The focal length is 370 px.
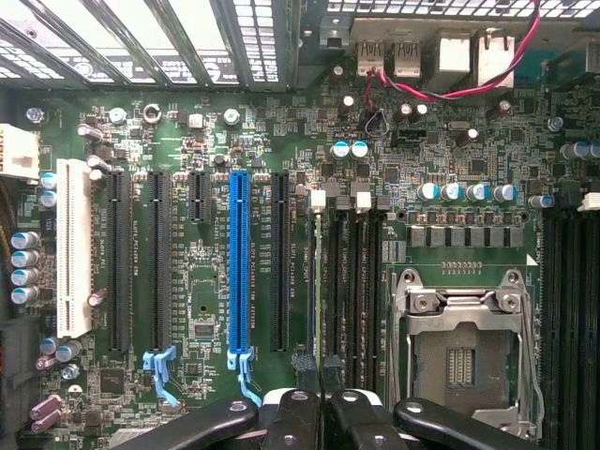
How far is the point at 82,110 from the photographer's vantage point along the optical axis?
0.618 feet

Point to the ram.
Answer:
(319, 281)

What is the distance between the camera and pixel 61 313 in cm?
17.5

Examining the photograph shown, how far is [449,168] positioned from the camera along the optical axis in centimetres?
19.4

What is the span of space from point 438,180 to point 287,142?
8.2 cm

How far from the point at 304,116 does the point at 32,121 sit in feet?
0.457

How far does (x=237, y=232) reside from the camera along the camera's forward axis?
0.184 meters

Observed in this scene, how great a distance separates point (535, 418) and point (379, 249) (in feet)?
0.404

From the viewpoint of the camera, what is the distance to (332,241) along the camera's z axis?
0.623 feet

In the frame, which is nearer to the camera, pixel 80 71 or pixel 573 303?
pixel 80 71

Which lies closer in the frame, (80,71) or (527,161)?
(80,71)

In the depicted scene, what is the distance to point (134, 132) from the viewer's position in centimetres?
18.9

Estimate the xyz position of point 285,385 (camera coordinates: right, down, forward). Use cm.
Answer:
(-0.7, 8.2, 19.4)

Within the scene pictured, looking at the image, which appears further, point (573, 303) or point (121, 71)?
point (573, 303)

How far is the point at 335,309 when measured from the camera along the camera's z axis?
0.627 feet

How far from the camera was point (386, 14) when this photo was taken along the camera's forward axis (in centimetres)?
15.5

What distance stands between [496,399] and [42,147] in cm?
27.1

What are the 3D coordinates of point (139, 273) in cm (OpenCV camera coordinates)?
(-8.3, 2.3, 19.0)
